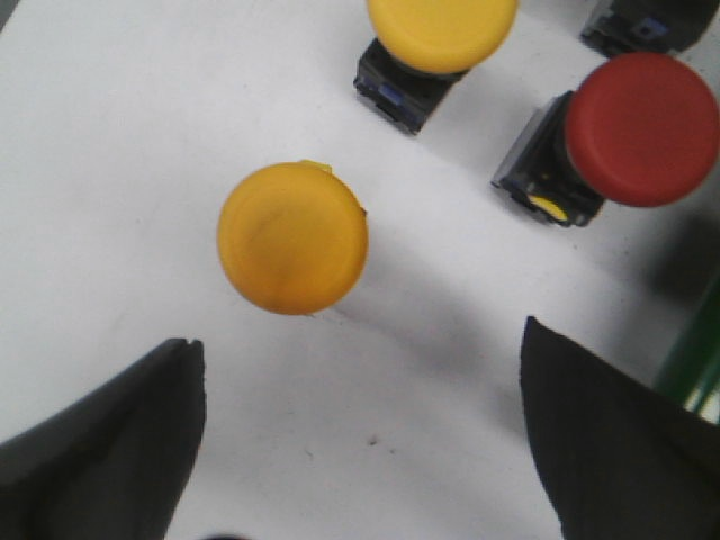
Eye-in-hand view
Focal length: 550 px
Input: How far away from the viewer does the red button @ 642,127 sit?
A: 2.2 centimeters B: 7.5 centimeters C: 14.0 centimeters D: 4.1 centimeters
Output: C
Input: Determine the physical width of the yellow button @ 291,239.
A: 6.4 centimeters B: 17.9 centimeters C: 10.7 centimeters D: 3.8 centimeters
Output: D
Input: I'd like the distance from the camera to the yellow button @ 291,239.
A: 7.5 centimeters B: 13.9 centimeters
Output: B
